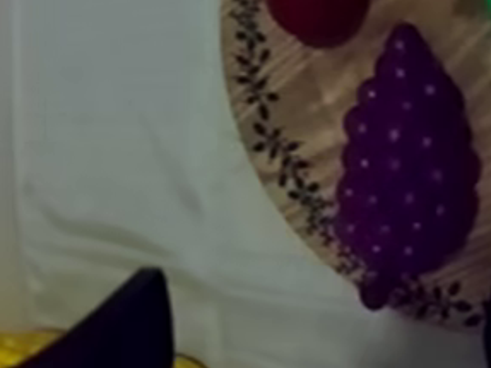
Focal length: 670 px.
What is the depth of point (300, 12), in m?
0.331
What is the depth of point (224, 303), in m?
0.428
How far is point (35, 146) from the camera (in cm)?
51.0
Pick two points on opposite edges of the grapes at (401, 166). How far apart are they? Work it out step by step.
Real size ≈ 6.9 cm
Endpoints: (341, 163), (479, 171)
Apparent size = √((479 - 341)² + (171 - 163)²) = 138 px
